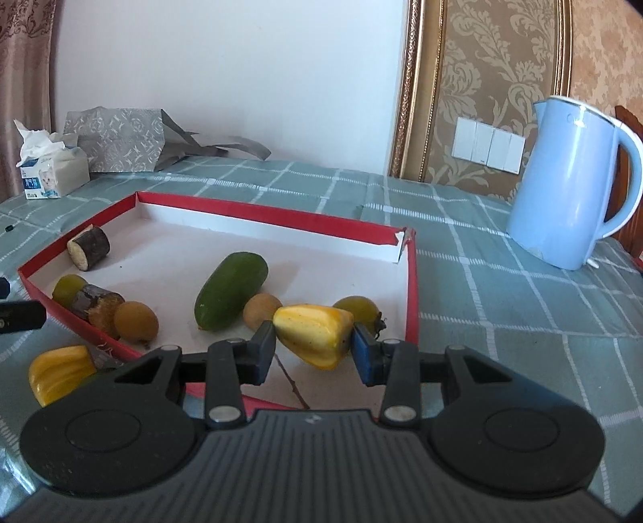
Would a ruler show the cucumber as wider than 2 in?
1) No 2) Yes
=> 1)
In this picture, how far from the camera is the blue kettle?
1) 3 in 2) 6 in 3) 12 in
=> 3)
